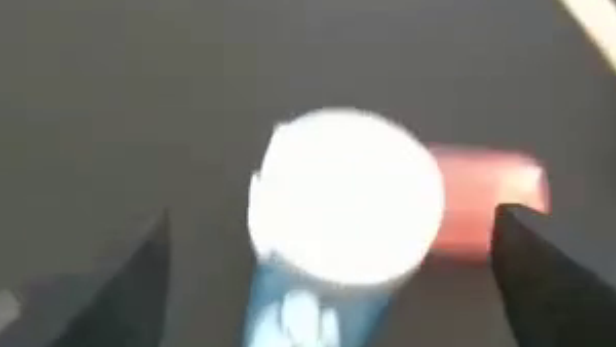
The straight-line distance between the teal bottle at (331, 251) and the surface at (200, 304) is 5.5cm.
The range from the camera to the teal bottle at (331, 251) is 10.3cm.
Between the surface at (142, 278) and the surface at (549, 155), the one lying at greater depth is the surface at (549, 155).
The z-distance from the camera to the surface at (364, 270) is 10.1cm.
